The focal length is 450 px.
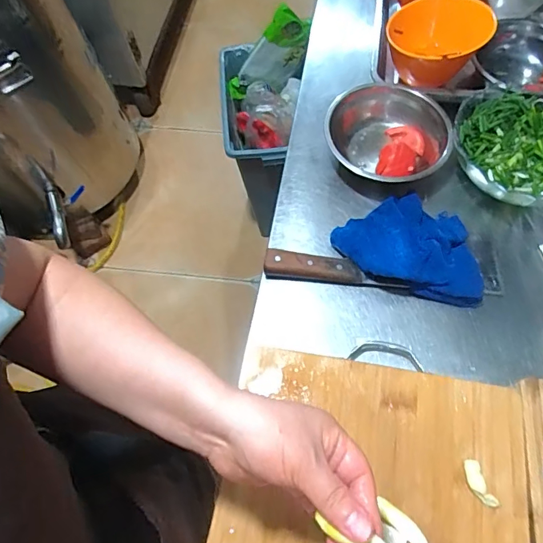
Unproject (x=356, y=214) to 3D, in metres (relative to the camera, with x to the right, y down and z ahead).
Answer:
(0.115, -0.078, 0.595)

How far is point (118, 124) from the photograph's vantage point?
157.3cm

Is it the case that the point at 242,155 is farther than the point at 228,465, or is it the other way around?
the point at 242,155

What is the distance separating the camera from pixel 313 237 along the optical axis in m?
0.59

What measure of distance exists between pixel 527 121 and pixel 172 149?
1256 millimetres

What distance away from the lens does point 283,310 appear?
549 millimetres

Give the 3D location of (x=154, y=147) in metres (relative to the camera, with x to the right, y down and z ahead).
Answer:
(-0.430, -0.460, 1.663)

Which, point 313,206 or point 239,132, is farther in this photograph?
point 239,132

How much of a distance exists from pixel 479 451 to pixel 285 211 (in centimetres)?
36.4

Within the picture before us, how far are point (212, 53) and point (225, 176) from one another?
0.59 meters

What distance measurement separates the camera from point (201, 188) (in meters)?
1.50

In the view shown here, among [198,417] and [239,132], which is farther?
[239,132]

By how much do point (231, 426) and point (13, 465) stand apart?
12.8 cm

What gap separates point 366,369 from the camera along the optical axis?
1.604ft

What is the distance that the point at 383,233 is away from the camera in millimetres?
547

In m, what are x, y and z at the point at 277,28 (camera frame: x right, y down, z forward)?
(0.014, -0.582, 1.039)

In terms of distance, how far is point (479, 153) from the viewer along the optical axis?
59.2 centimetres

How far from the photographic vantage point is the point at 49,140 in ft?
5.05

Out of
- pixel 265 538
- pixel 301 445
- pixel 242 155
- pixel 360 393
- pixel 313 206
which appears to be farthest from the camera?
pixel 242 155

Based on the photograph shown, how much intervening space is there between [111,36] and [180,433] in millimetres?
1578

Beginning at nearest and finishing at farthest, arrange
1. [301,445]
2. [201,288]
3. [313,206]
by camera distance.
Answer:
1. [301,445]
2. [313,206]
3. [201,288]

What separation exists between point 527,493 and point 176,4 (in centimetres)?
191.2

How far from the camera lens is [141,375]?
32.3 cm
